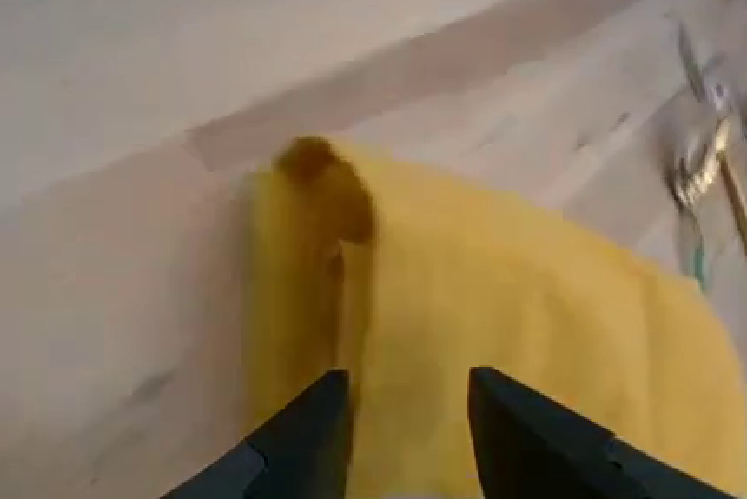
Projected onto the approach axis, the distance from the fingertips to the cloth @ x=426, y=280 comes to 1 in.
